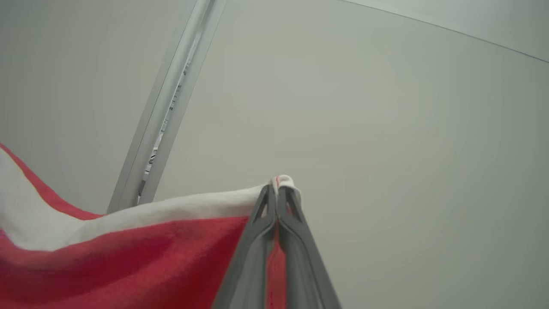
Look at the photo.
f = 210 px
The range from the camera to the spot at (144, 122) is 40.5 cm.
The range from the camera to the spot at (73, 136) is 40.9 cm.
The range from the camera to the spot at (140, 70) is 40.3 cm.
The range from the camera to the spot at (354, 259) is 36.9 cm.
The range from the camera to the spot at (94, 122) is 40.8 cm.
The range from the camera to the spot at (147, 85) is 40.2 cm.
